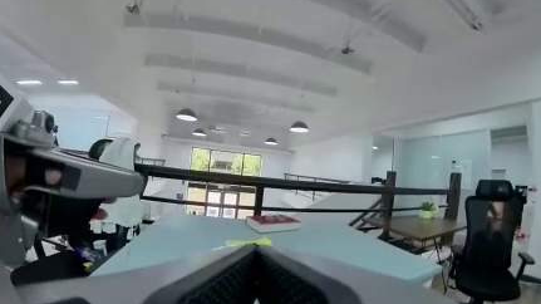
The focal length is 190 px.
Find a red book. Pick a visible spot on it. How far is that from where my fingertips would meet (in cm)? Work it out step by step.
Where the fingertips would meet: at (247, 242), depth ≈ 10.7 cm
Red book: at (269, 224), depth ≈ 96.5 cm
Ahead = object depth - fingertip depth = 96.5 - 10.7 = 85.8 cm
Right of the fingertips ≈ 5.8 cm
Down from the fingertips ≈ 32.0 cm
Distance = √(ahead² + right² + down²) = √(85.8² + 5.8² + 32.0²) = 91.8 cm
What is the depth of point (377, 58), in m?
3.418
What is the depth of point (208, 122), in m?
6.423
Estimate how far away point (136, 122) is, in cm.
472.7
